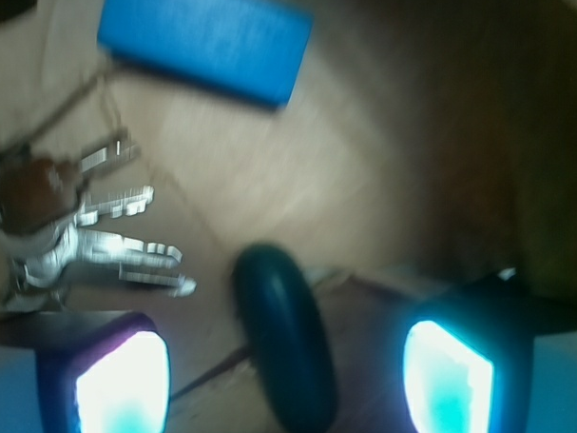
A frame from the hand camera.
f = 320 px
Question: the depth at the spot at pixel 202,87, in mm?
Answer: 112

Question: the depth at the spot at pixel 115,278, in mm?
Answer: 107

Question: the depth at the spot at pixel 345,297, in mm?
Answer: 128

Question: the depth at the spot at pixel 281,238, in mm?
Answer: 122

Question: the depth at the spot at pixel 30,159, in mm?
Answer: 98

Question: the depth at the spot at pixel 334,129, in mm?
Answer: 124

